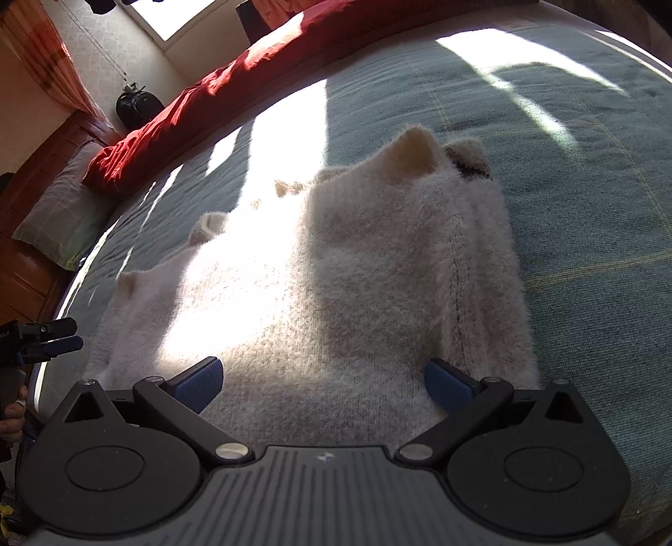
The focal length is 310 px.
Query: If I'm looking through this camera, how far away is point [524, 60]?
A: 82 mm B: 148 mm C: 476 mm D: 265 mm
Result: D
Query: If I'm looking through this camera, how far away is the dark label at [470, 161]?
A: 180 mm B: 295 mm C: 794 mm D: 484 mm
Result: A
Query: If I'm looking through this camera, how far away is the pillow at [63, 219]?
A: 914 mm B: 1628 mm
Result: A
